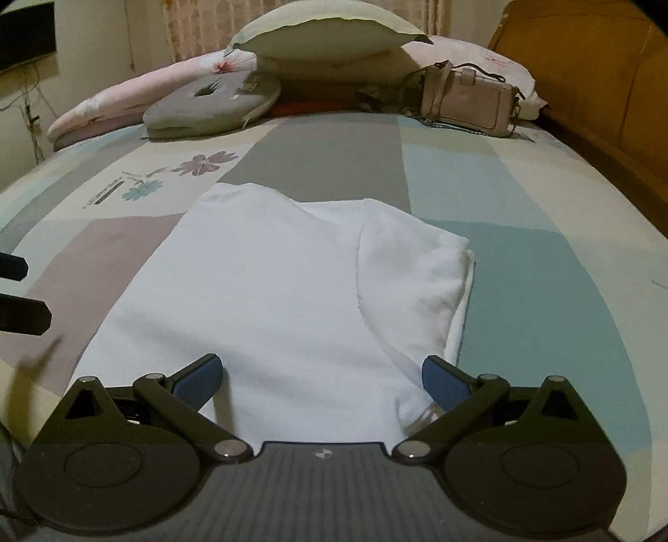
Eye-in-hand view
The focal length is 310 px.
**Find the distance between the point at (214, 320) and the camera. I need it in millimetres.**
I'd estimate 173 millimetres.

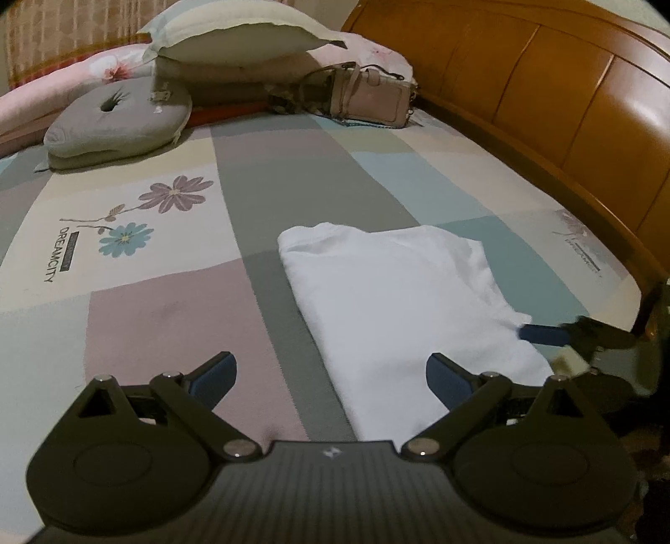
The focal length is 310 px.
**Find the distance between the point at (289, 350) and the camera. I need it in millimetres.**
I'd estimate 250 millimetres.

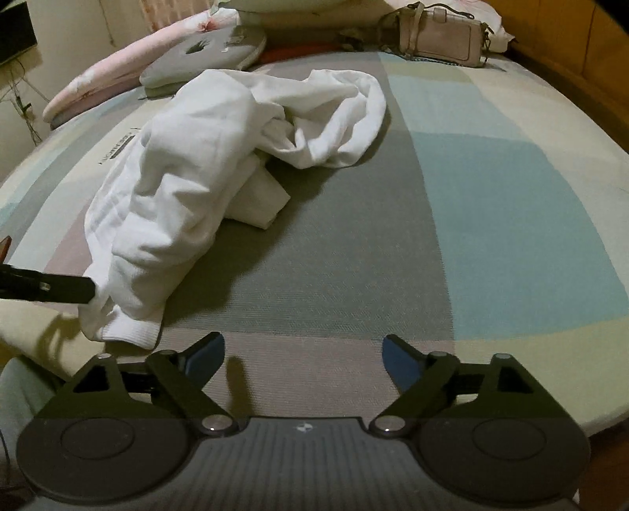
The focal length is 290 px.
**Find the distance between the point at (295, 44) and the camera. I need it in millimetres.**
I'd estimate 636 millimetres.

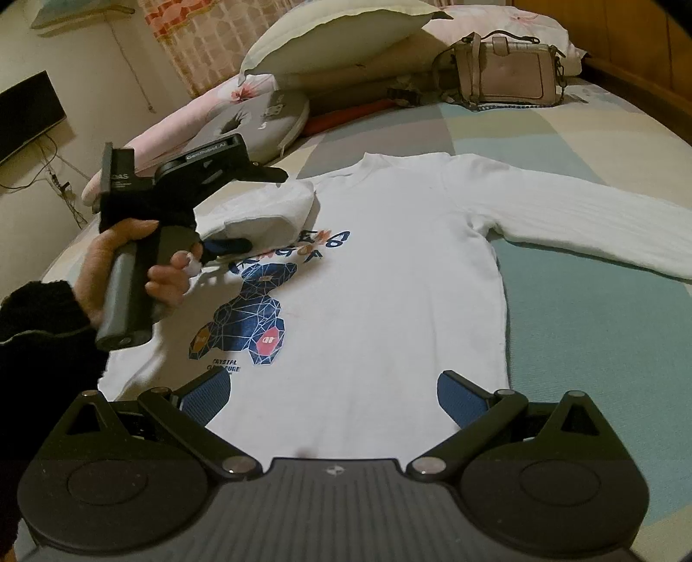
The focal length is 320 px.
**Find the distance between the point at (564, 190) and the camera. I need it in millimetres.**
I'd estimate 251 millimetres.

